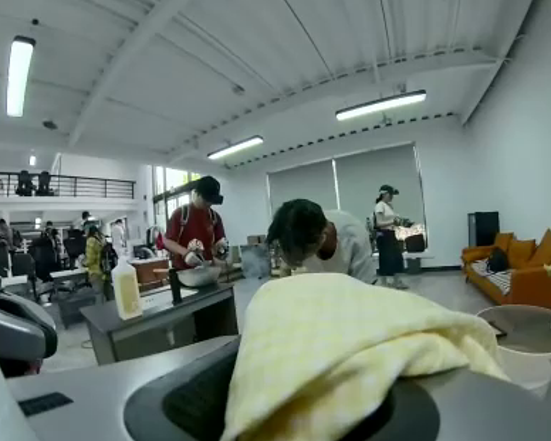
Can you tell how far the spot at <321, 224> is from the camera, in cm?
71

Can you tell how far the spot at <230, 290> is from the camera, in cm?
131

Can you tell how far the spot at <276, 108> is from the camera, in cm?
282

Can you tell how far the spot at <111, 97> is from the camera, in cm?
218

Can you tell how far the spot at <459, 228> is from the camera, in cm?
307

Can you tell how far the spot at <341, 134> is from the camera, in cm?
413

